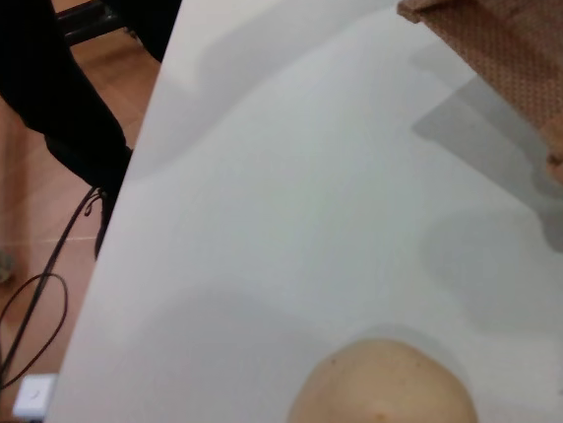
As for the surface at (x=91, y=379) and the surface at (x=444, y=343), the farther away is the surface at (x=91, y=379).
Comparing how far the surface at (x=517, y=372) and the surface at (x=467, y=228) are from the camera, the nearer is the surface at (x=517, y=372).
Going straight from the surface at (x=467, y=228) to the surface at (x=124, y=377) covers 6.1 in.
In camera coordinates, the surface at (x=159, y=307) has a depth of 10.4 in.
The distance between the camera and the surface at (x=428, y=281) comes out to 9.3 in.
